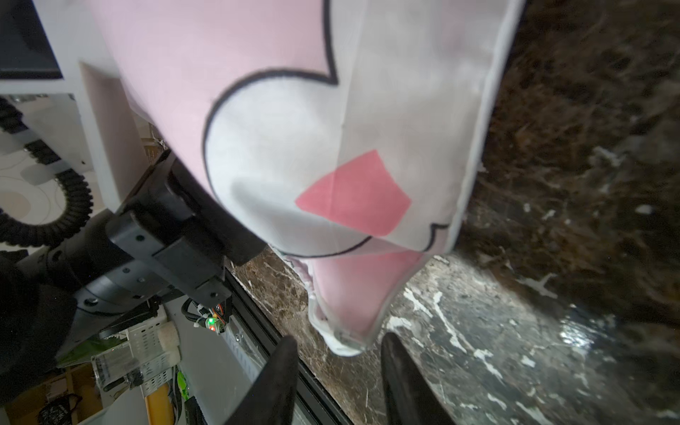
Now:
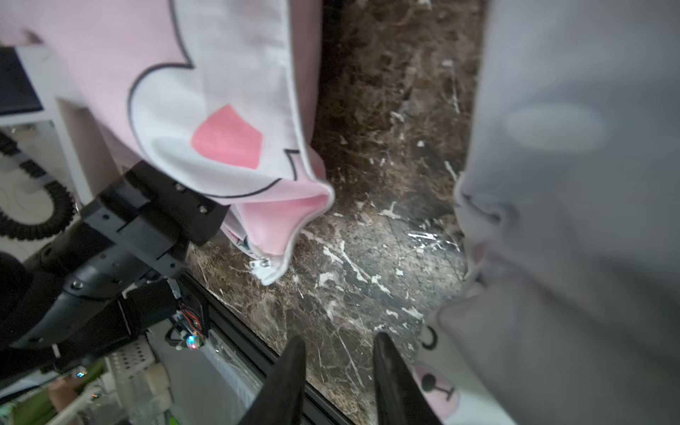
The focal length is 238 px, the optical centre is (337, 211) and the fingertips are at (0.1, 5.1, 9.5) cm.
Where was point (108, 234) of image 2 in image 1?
[140, 254]
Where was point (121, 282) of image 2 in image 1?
[143, 297]
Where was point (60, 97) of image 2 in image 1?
[86, 64]
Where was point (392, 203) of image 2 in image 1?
[548, 275]
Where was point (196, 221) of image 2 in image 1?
[240, 238]
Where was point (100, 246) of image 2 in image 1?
[124, 258]
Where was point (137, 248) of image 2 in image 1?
[173, 274]
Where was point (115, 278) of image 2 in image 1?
[137, 294]
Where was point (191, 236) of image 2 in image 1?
[232, 255]
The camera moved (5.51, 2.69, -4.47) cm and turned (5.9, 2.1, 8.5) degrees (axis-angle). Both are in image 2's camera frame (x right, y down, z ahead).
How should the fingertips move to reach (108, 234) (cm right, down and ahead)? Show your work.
In image 1: (140, 254)
Lens distortion: small
With the camera's turn undone = (140, 254) rotated by (-5.9, -2.1, -8.5) degrees = (129, 313)
Disparity in y = 313 - 234 = 79 px
Pixels from centre = 313 - 211 = 102 px
Depth = (focal length * move down - pixels from centre * move ahead) / disparity = (238 * 2.69 - 102 * (-4.47)) / 79 = (640.22 - (-455.94)) / 79 = 1096.16 / 79 = 13.9 cm
Right of the camera = (x - centre x) * depth / focal length = (108 - 337) * 13.9 / 238 = -13.4 cm
Down from the camera = (y - centre y) * depth / focal length = (234 - 211) * 13.9 / 238 = 1.3 cm
From the fingertips = (right, down, depth) - fingertips = (-13.4, 1.3, 13.9) - (0.1, 5.1, 9.5) = (-13.5, -3.8, 4.4) cm
Would closing now pinch that exact spot? no
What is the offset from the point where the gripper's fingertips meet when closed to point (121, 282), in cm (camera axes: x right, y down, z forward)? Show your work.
In image 1: (143, 297)
Lens distortion: small
With the camera's turn undone = (143, 297) rotated by (-5.9, -2.1, -8.5) degrees = (136, 361)
Disparity in y = 361 - 282 = 79 px
Pixels from centre = 361 - 211 = 150 px
Depth = (focal length * move down - pixels from centre * move ahead) / disparity = (238 * 2.69 - 150 * (-4.47)) / 79 = (640.22 - (-670.5)) / 79 = 1310.72 / 79 = 16.6 cm
Right of the camera ≈ -15.1 cm
Down from the camera ≈ 4.6 cm
From the fingertips = (right, down, depth) - fingertips = (-15.1, 4.6, 16.6) - (0.1, 5.1, 9.5) = (-15.2, -0.5, 7.1) cm
Would closing now pinch that exact spot? no
